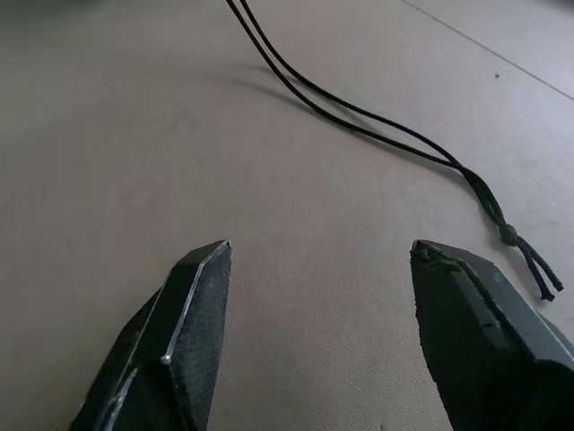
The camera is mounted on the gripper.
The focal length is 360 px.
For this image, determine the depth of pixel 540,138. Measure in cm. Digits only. 18.7
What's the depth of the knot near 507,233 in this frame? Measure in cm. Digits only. 14.6
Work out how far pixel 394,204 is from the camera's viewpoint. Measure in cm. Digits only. 14.7
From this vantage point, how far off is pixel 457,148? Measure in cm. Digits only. 17.1
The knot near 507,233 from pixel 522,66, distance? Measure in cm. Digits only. 14.3
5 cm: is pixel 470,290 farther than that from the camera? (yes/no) yes
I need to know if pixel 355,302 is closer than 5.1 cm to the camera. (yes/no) no
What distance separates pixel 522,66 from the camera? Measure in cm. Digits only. 22.5
